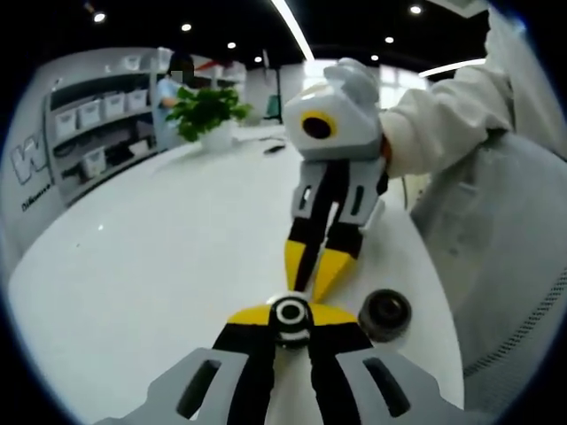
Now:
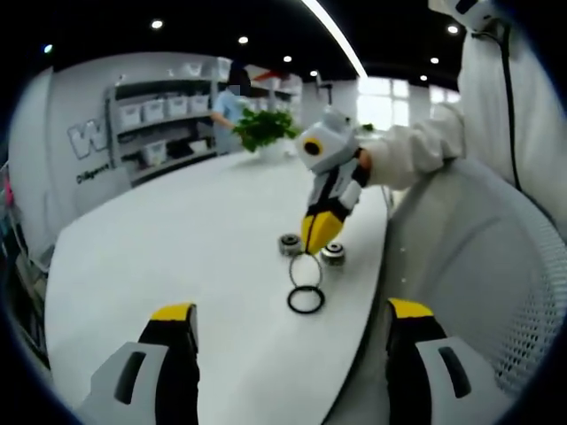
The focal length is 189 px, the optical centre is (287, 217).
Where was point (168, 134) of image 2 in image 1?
[107, 139]
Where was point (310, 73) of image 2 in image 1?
[255, 59]
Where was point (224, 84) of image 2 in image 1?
[164, 74]
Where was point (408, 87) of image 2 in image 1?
[358, 67]
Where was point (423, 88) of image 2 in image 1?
[374, 67]
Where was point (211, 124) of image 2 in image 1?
[151, 122]
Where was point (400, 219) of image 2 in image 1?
[435, 216]
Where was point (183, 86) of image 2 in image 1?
[121, 83]
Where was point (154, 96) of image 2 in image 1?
[91, 98]
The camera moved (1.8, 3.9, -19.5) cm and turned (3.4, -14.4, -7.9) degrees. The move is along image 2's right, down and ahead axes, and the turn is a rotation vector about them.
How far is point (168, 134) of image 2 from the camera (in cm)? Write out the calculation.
Same point in image 1: (107, 139)
Lens distortion: too large to triangulate
Depth ≈ 215.7 cm
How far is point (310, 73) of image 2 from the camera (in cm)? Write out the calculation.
Same point in image 1: (255, 59)
Lens distortion: too large to triangulate
Depth ≈ 426.4 cm
